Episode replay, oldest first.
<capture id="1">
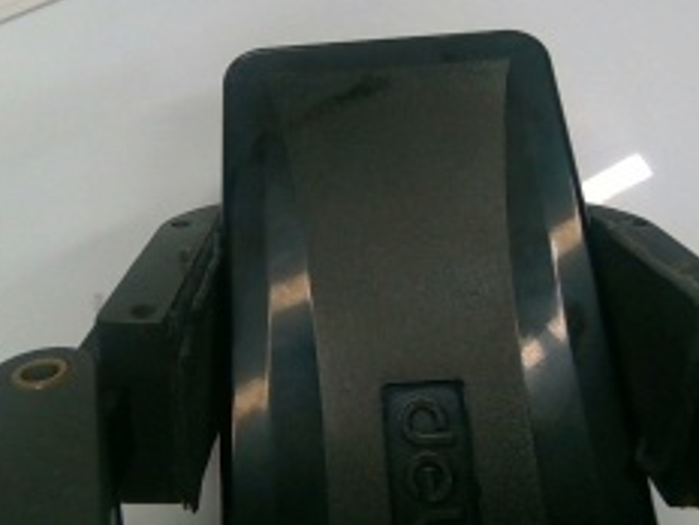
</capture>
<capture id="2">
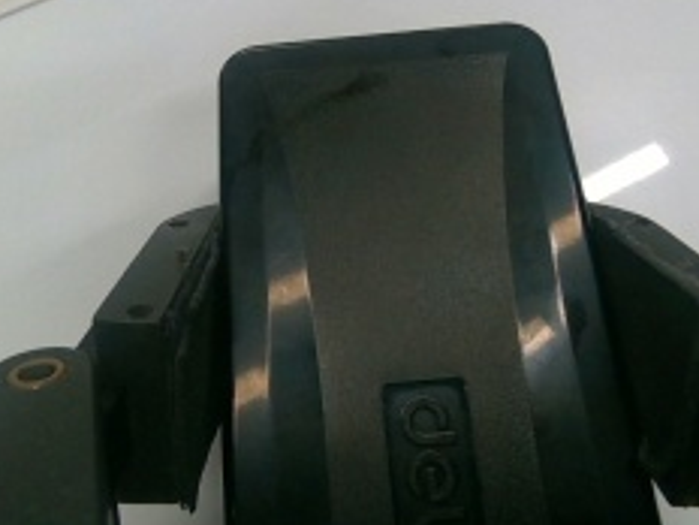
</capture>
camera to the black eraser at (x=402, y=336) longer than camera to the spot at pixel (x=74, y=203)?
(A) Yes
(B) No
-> B
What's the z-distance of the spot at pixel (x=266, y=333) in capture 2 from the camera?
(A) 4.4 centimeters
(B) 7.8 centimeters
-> B
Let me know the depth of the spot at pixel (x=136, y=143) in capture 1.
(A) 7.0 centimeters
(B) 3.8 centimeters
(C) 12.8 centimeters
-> C
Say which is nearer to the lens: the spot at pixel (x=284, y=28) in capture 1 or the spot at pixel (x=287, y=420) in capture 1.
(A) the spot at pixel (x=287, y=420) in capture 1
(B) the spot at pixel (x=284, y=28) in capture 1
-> A
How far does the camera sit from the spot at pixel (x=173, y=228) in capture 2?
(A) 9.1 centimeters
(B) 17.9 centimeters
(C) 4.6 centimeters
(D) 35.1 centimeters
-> A
